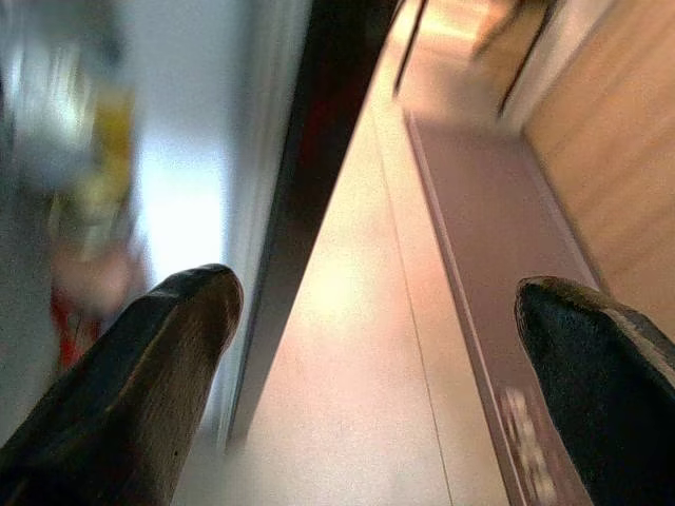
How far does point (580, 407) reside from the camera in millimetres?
77

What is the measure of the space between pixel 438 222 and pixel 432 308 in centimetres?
27.5

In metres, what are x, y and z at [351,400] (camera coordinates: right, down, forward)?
(0.030, 0.298, 0.843)

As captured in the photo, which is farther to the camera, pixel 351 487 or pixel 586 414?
pixel 351 487

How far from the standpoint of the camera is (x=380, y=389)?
34.23 inches

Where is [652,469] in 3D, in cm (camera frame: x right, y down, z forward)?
(4.7, 3.3, 6.3)

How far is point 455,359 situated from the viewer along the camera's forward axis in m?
0.953

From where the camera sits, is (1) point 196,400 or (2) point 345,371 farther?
(2) point 345,371

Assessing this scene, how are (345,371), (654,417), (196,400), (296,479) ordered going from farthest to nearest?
(345,371)
(296,479)
(196,400)
(654,417)

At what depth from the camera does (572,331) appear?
8.0cm

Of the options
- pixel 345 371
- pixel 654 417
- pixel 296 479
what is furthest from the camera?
pixel 345 371

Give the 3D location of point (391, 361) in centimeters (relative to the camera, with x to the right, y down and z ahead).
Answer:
(11.8, 23.8, 90.9)

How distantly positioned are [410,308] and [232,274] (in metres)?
0.921

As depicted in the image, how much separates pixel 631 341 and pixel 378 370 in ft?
2.809

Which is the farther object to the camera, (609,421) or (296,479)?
(296,479)

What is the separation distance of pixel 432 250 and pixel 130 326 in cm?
108.5

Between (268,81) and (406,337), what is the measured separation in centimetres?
87.1

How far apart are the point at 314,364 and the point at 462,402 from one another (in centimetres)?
32.7

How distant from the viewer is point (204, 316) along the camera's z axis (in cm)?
8.4

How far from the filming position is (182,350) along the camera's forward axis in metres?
0.073

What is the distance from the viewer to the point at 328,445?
31.05 inches

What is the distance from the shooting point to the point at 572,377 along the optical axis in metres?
0.079

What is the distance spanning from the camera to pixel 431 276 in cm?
106.4
